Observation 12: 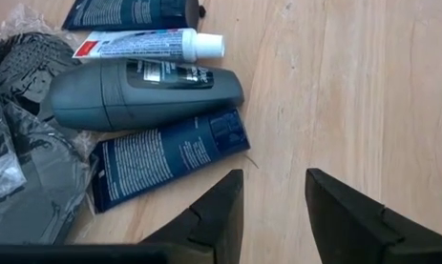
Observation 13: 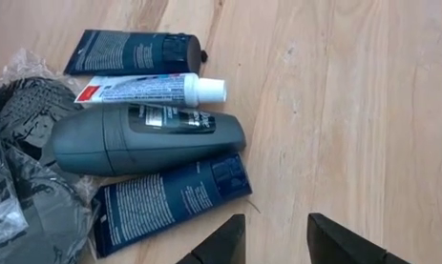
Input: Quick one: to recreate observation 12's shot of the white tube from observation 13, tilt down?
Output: yes
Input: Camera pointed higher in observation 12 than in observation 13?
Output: no
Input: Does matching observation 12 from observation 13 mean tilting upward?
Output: no
